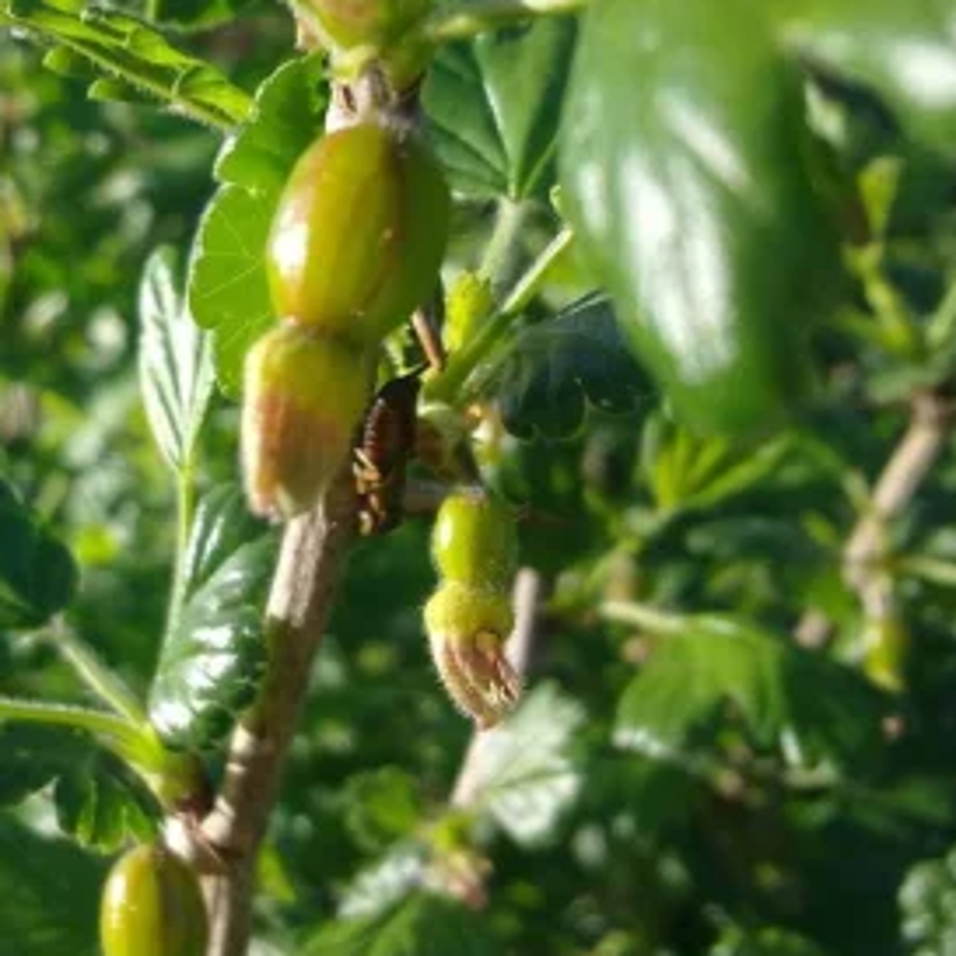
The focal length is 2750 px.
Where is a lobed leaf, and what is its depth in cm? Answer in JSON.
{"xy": [215, 625], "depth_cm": 14.8}
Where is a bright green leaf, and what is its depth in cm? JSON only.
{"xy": [113, 50], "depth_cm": 14.2}
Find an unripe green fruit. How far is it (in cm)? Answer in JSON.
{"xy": [358, 232], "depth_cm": 12.3}
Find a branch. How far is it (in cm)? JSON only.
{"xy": [285, 625], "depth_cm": 14.6}
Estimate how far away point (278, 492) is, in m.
0.12
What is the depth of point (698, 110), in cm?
10.7
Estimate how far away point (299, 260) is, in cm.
12.3
